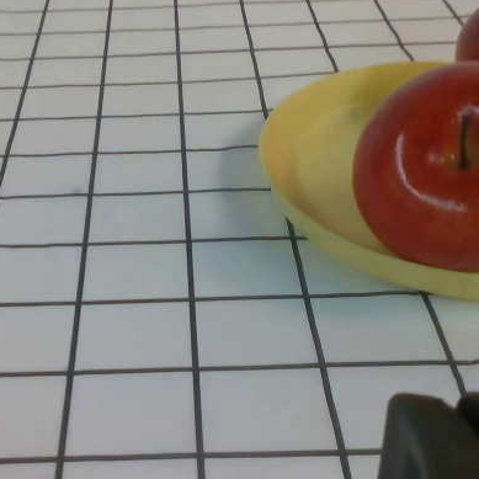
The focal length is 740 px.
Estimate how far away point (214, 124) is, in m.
0.41
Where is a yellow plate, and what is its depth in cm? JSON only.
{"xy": [312, 133], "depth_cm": 39.3}
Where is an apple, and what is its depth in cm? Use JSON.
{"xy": [456, 152], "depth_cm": 26.6}
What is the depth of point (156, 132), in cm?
40.5
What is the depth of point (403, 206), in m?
0.27
